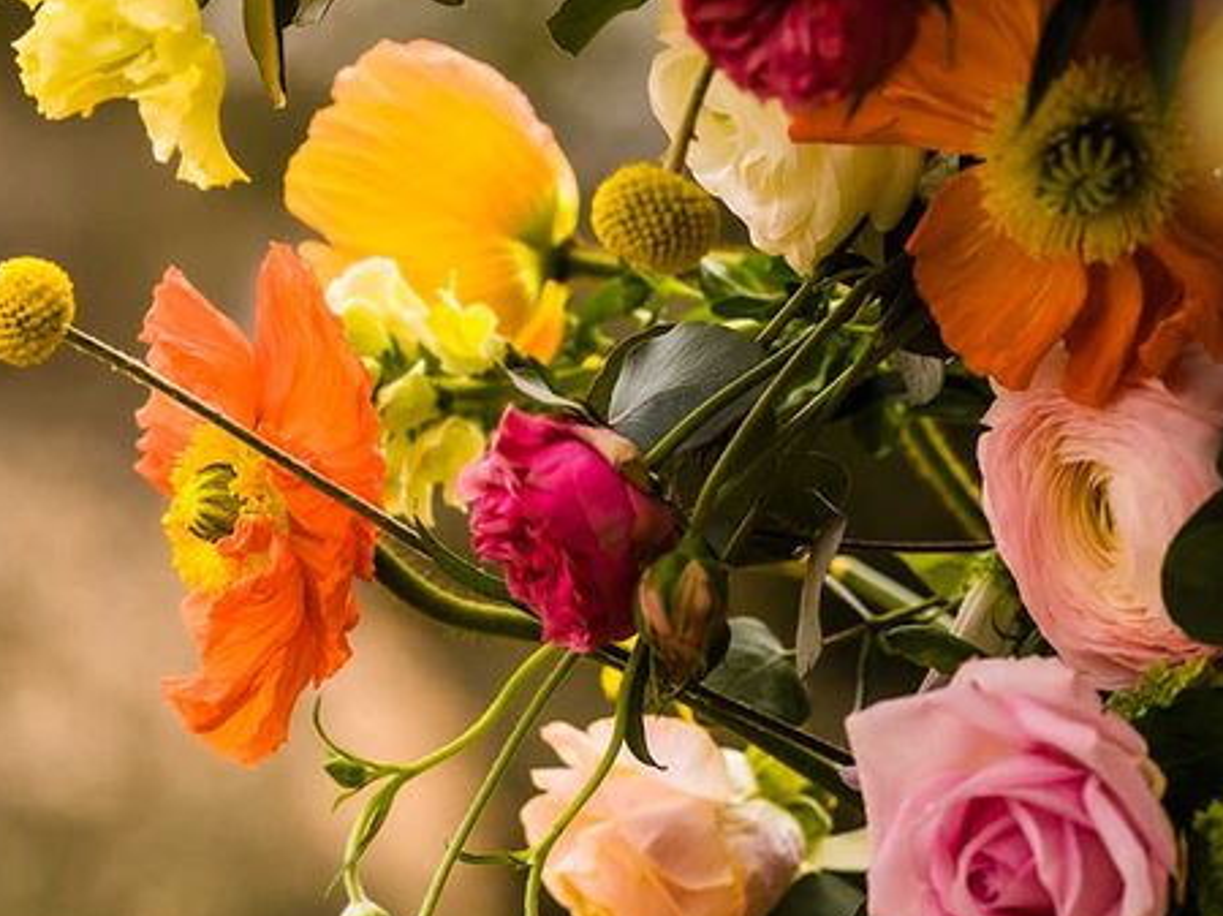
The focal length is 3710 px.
<question>What's the range from the camera to the white lisianthus flower located at [775, 164]?</question>
<answer>70.6 cm.</answer>
<question>What's the range from the camera to the thin green stem located at [479, 808]?</question>
<answer>73.3 cm.</answer>
<question>What's the range from the camera to the point at [1153, 708]?</question>
<answer>69.5 cm.</answer>
